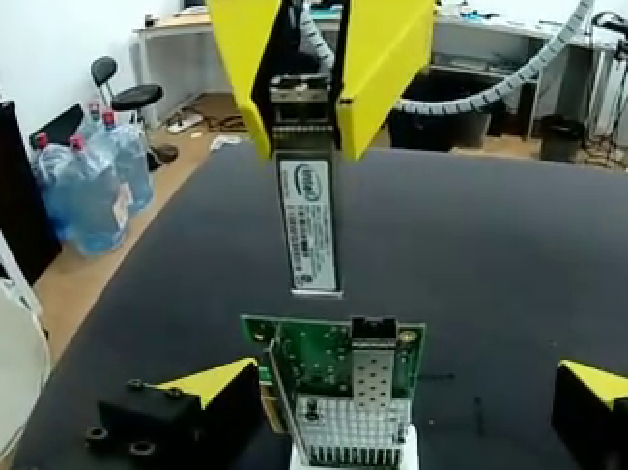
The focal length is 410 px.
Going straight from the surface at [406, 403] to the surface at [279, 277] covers 0.8 ft.
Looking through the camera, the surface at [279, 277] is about 1.2 ft away.
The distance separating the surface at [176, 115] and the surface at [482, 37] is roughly 7.3 ft.
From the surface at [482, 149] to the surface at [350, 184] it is 6.6 ft.
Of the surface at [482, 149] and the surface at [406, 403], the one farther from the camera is the surface at [482, 149].
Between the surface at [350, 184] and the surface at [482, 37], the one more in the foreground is the surface at [350, 184].
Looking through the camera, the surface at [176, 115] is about 9.4 ft away.
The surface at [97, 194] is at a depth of 5.0 ft.
